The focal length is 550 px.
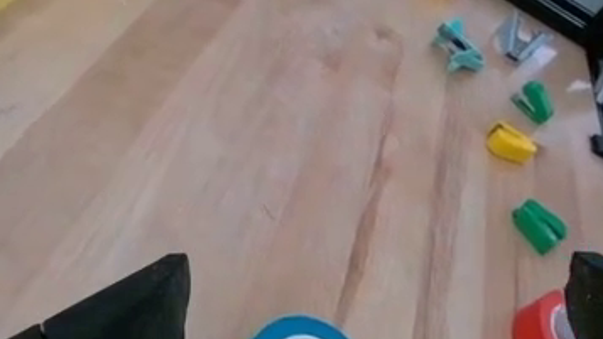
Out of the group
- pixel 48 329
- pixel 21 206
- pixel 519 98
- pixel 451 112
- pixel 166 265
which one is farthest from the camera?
pixel 519 98

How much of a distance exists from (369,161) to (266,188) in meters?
0.087

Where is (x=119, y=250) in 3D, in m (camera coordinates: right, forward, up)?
(-0.087, 0.264, -0.039)

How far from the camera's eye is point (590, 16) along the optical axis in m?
0.667

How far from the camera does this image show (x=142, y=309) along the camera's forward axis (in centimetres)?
8.5

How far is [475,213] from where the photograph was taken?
1.281 feet

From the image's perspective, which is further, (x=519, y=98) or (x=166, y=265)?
(x=519, y=98)

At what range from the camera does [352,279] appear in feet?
1.019

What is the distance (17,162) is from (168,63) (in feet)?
0.388

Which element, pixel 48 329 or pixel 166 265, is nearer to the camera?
pixel 48 329

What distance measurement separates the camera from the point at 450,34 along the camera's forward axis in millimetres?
501

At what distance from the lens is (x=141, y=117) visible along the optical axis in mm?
318

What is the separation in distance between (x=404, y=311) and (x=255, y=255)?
93 millimetres

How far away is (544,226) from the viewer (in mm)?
391

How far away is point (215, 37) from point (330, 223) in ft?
0.521

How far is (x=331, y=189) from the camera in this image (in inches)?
13.60

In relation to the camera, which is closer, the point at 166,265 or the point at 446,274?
the point at 166,265

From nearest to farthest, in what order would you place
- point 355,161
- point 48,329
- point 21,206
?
point 48,329 < point 21,206 < point 355,161

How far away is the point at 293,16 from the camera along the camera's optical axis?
0.444 m

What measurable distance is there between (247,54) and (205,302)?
7.61 inches

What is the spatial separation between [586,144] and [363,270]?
32.7 cm

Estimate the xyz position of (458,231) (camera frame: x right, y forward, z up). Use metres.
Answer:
(0.108, 0.371, -0.043)

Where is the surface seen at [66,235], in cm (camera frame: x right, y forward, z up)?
(-10.9, 25.9, -3.1)
